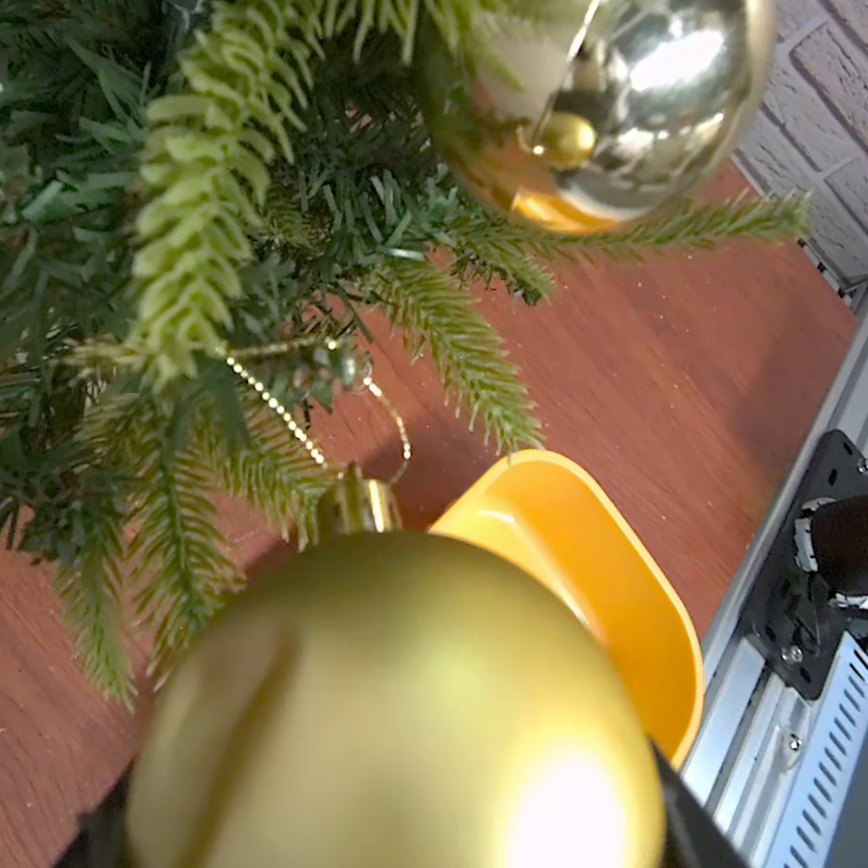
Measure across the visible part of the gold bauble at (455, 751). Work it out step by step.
Actual span ≈ 5.1 cm
Edges: (143, 751), (652, 751)
Span in pixels = 652 - 143 = 509 px
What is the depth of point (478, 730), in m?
0.07
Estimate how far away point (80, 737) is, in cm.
31.5
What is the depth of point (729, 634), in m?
0.49
